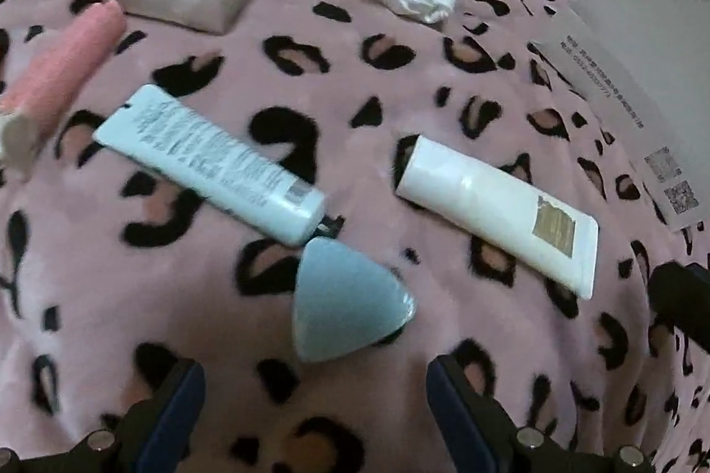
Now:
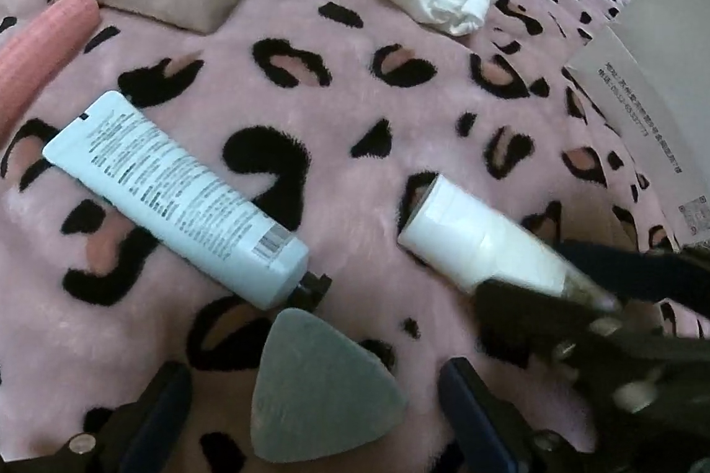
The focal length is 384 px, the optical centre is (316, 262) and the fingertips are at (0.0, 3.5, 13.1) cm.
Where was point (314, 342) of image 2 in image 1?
[339, 262]
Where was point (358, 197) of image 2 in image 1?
[360, 157]
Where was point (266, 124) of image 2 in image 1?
[282, 105]
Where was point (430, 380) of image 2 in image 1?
[431, 294]
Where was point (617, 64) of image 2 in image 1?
[576, 36]
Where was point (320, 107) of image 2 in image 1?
[323, 89]
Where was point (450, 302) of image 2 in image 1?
[441, 235]
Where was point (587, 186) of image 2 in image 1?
[551, 140]
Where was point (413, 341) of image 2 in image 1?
[414, 266]
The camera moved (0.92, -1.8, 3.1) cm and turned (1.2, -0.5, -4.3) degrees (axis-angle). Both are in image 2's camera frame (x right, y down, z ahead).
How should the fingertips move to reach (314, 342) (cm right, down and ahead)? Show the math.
Match in image 1: (339, 262)
Lens distortion: small
Without the rotation = (339, 262) rotated by (-1.2, 0.5, 4.3) degrees = (342, 272)
Shift in y = 272 - 342 = -70 px
Pixels from centre = 272 - 262 = 10 px
Depth = (focal length * move down - pixels from centre * move ahead) / shift = (384 * (-1.8) - 10 * 3.1) / (-70) = (-691.2 - 31) / (-70) = -722.2 / (-70) = 10.3 cm
Right of the camera = (x - centre x) * depth / focal length = (314 - 316) * 10.3 / 384 = -0.1 cm
Down from the camera = (y - centre y) * depth / focal length = (342 - 262) * 10.3 / 384 = 2.1 cm
Offset = (right, down, depth) - fingertips = (-0.1, 2.1, 10.3) - (0.0, 3.5, 13.1) = (-0.1, -1.4, -2.8) cm
Between the fingers? no
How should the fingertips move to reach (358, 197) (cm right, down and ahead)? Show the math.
Match in image 1: (360, 157)
Lens distortion: too large to triangulate
Depth by eye: about 13.2 cm
Right of the camera = (x - centre x) * depth / focal length = (358 - 316) * 13.2 / 384 = 1.4 cm
Down from the camera = (y - centre y) * depth / focal length = (197 - 262) * 13.2 / 384 = -2.2 cm
Offset = (right, down, depth) - fingertips = (1.4, -2.2, 13.2) - (0.0, 3.5, 13.1) = (1.4, -5.7, 0.1) cm
Between the fingers? no
